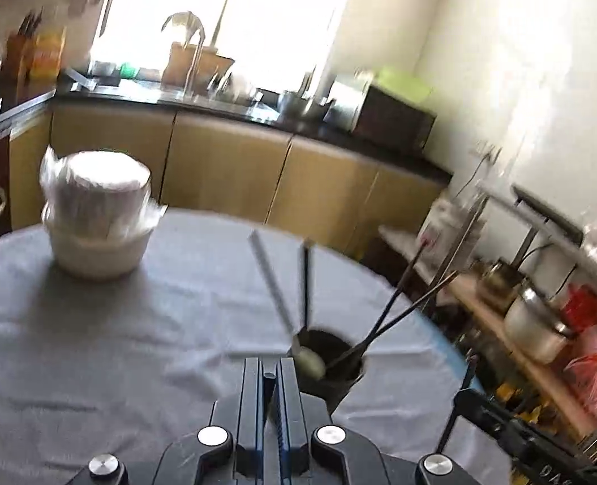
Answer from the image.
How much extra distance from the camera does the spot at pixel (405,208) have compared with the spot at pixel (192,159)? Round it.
I'd say 0.44 m.
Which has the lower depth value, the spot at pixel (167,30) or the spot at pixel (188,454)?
the spot at pixel (188,454)
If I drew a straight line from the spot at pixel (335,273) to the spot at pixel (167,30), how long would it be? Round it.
Around 1.18 m.
